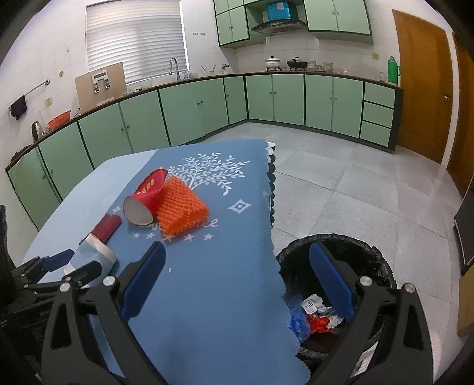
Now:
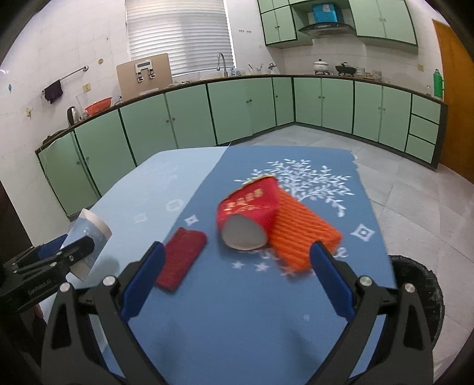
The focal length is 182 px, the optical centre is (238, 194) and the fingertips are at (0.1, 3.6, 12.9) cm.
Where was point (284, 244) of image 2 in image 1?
[163, 216]
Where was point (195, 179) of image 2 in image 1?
[126, 179]
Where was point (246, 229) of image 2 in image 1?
[136, 208]
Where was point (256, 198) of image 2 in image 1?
[151, 186]
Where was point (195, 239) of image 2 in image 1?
[113, 220]
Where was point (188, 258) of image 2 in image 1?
[106, 233]
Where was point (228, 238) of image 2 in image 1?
[129, 217]
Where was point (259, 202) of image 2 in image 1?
[152, 189]
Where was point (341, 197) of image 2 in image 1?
[231, 180]
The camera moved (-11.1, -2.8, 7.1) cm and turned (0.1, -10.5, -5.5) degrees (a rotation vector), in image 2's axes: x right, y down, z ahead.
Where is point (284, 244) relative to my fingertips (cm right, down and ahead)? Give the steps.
Match in image 1: (163, 216)
Lens distortion: too large to triangulate
Depth by eye ≈ 17.9 cm
Right of the camera ≈ 4.8 cm
Down from the camera ≈ 5.2 cm
From the fingertips = (right, down, depth) − fingertips = (4.8, 5.2, 17.9) − (0.1, 3.6, 12.9) = (4.7, 1.6, 5.0) cm
Between the fingers? no
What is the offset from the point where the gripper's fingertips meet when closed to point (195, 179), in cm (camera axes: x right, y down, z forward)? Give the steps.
Match in image 1: (126, 179)
Lens distortion: too large to triangulate
Depth by eye ≈ 36.4 cm
Right of the camera ≈ -8.8 cm
Down from the camera ≈ -3.0 cm
From the fingertips = (right, down, depth) − fingertips = (-8.8, -3.0, 36.4) − (0.1, 3.6, 12.9) = (-8.9, -6.6, 23.5) cm
Between the fingers? no
